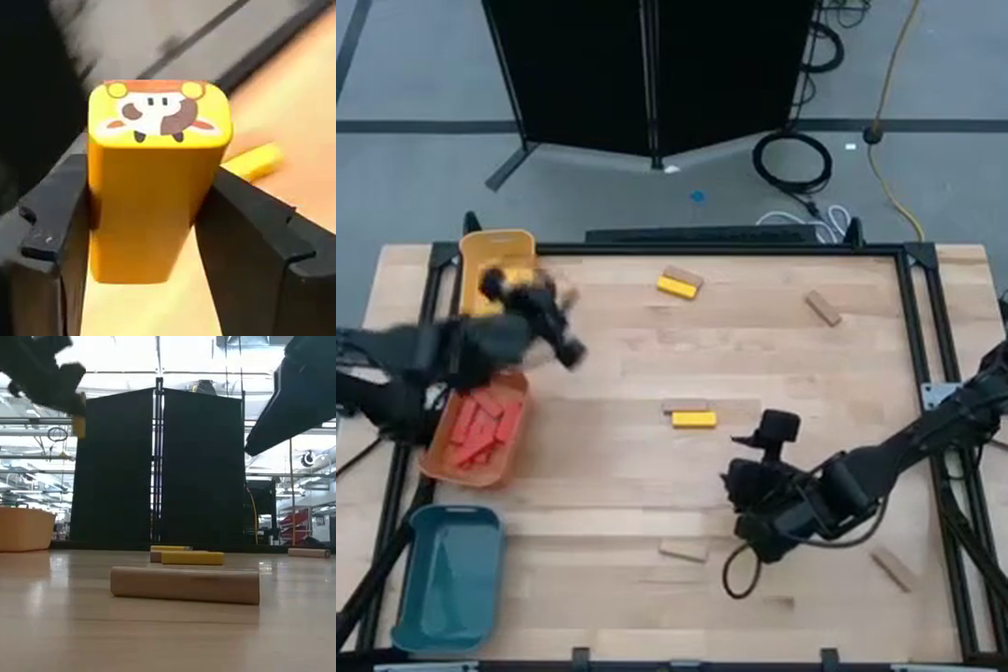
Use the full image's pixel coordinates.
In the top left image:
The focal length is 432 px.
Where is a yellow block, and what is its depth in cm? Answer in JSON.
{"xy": [146, 198], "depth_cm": 8.8}
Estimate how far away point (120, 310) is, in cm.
34.2
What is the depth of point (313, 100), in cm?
45.8
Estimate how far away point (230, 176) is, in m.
0.096
